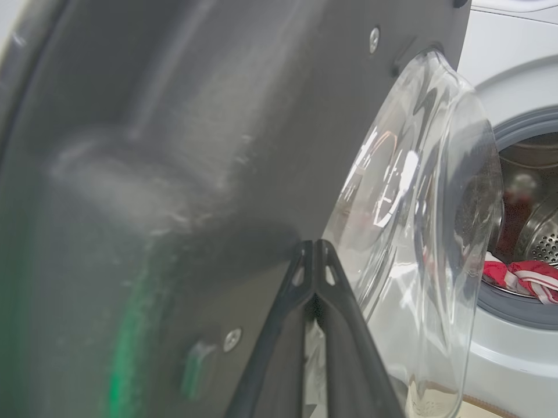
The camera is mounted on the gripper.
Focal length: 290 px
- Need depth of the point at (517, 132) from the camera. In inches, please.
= 13.4
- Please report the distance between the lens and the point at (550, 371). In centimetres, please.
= 38.7
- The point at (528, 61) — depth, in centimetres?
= 29.9
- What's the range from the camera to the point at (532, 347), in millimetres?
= 403
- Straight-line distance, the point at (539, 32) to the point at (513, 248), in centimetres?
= 49.8
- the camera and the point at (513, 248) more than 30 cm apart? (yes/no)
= yes
